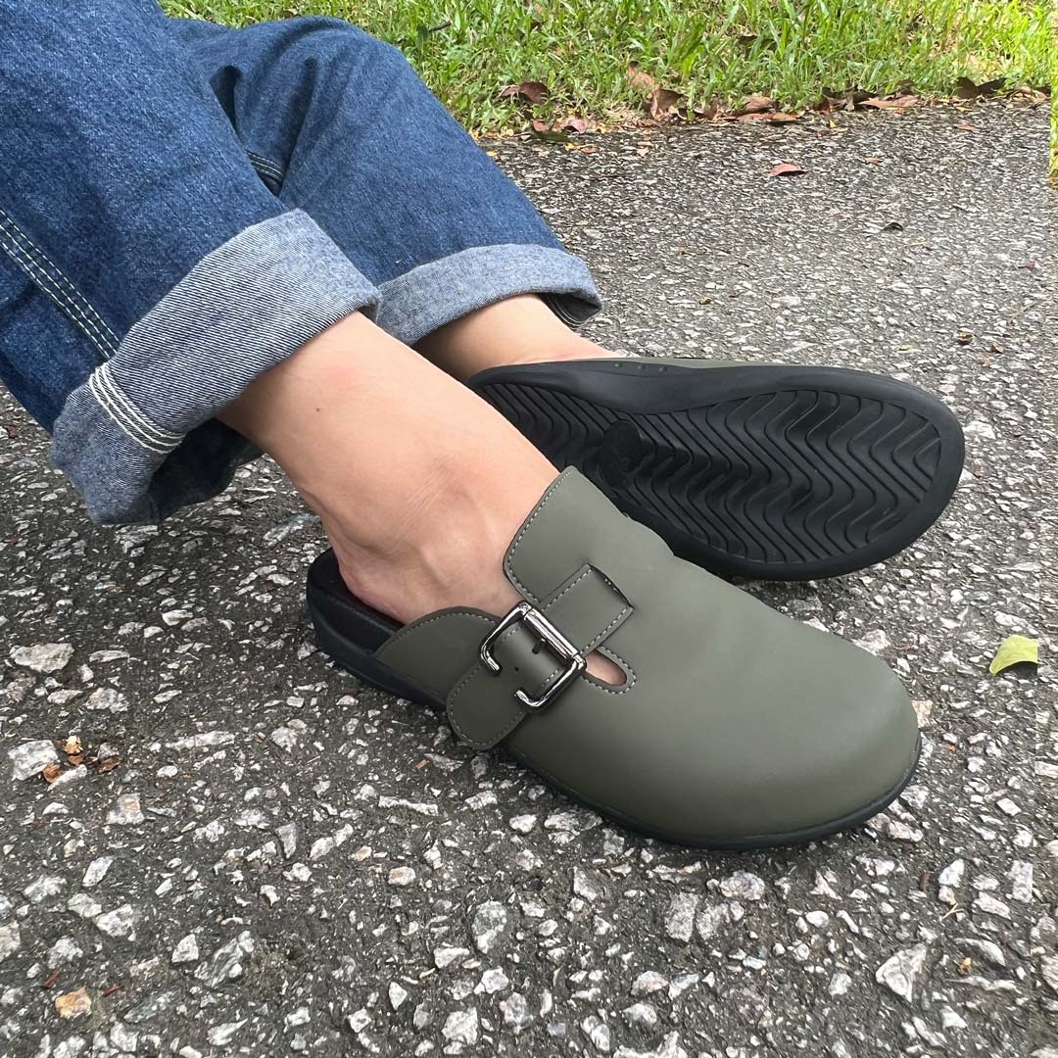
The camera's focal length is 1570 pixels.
Q: What does the silver metal buckle measure across? [inches] Just the number.
A: 1.2
Q: Give me the width of the olive green clog near <680, 695>, please. [inches] Just the number.
A: 4.1
Q: Next: overall length of the olive green clog near <680, 695>. [inches] Just the number.
A: 9.8
Q: How wide is the treaded outsole near <750, 459>, for grasping purposes? [inches] Just the number.
A: 3.7
Q: How far does the black rubber sole near <422, 697> lie from the point of view of this shot? [inches] Just the number.
A: 26.4
